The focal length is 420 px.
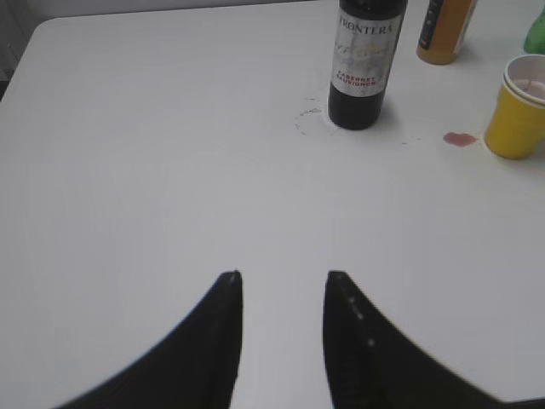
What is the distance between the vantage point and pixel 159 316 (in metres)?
0.329

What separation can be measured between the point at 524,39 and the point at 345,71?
0.316 metres

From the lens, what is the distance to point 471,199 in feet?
1.297

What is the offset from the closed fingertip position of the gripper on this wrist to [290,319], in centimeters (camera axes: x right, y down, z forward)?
(1.0, 6.7, 20.5)

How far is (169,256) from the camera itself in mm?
362

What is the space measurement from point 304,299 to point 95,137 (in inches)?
11.36

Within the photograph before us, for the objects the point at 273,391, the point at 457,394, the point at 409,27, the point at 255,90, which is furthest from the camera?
the point at 409,27

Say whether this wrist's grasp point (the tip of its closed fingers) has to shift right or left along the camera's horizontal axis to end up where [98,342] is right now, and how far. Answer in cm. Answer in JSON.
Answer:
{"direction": "left", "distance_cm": 13.5}

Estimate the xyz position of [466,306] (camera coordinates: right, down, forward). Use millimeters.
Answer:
(150, 89, 330)

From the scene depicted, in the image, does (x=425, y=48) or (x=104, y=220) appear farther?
(x=425, y=48)

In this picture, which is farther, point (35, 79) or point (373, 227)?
point (35, 79)

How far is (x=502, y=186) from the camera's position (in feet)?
1.329

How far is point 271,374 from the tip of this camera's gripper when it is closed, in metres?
0.205

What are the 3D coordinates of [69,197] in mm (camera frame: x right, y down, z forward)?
(-198, 5, 405)

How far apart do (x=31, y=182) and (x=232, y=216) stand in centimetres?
20.5

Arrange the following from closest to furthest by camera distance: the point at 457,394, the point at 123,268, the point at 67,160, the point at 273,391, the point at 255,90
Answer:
1. the point at 457,394
2. the point at 273,391
3. the point at 123,268
4. the point at 67,160
5. the point at 255,90

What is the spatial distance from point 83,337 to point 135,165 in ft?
0.577

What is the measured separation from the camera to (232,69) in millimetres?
531

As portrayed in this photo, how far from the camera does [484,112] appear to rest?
0.472 m

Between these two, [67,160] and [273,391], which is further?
[67,160]

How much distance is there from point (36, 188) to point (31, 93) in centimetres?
16.0

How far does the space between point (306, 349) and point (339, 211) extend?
131mm

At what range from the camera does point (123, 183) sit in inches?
16.33

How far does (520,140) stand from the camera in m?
0.407

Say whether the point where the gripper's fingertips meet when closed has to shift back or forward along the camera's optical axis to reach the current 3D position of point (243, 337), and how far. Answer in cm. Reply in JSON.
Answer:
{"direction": "forward", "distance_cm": 19.7}

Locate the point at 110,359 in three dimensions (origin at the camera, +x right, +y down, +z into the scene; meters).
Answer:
(-0.121, 0.122, 0.310)

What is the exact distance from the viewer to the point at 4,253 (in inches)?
14.44
